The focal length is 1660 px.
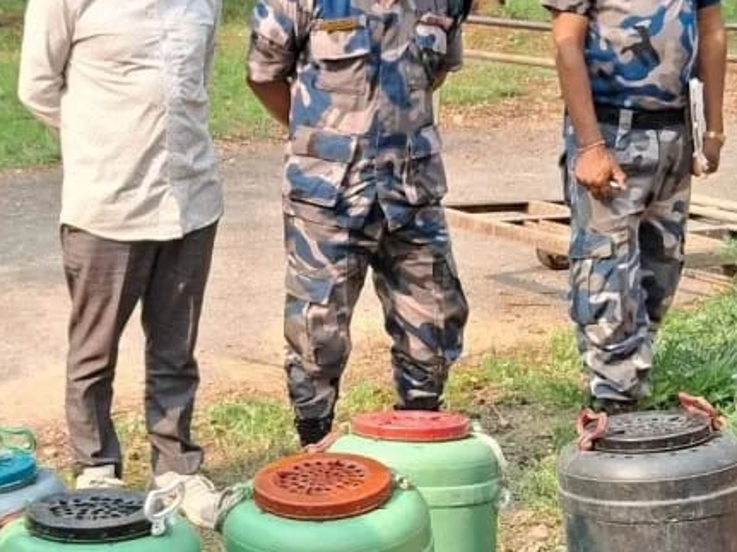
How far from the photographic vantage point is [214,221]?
15.9ft

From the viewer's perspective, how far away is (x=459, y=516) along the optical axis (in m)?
3.87

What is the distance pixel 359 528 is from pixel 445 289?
1.61 m

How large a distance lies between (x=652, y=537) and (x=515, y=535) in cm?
105

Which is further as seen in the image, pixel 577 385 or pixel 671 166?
pixel 577 385

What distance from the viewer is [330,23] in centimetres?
471

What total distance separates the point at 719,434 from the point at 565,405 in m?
2.02

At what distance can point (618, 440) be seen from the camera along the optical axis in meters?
3.86

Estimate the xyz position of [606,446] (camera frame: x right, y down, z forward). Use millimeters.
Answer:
(524, 382, 3874)

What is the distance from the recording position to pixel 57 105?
4.74 m

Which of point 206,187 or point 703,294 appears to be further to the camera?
point 703,294

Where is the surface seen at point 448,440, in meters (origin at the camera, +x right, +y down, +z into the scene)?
(0.18, 0.38, 3.90)

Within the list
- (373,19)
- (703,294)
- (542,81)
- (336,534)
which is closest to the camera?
(336,534)

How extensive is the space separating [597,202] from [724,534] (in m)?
1.43

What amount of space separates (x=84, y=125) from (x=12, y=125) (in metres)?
6.85

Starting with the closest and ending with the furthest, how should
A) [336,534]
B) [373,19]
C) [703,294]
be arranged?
1. [336,534]
2. [373,19]
3. [703,294]

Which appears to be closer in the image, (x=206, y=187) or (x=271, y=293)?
(x=206, y=187)

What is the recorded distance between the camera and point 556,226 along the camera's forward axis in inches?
288

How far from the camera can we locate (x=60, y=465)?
520 cm

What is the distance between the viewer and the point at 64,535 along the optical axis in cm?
318

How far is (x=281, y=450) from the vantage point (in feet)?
17.9

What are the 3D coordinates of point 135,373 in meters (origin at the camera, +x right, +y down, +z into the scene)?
(-0.89, 0.38, 6.35)

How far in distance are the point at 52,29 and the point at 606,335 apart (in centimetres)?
185
